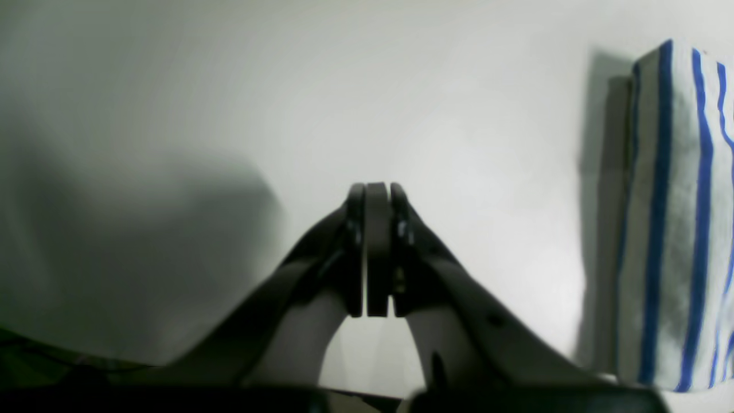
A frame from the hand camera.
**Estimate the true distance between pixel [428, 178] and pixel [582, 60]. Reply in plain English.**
Approximately 12.1 cm.

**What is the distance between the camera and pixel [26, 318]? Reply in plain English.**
Estimated at 19.3 cm.

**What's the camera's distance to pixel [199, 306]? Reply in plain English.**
The depth is 18.6 cm.

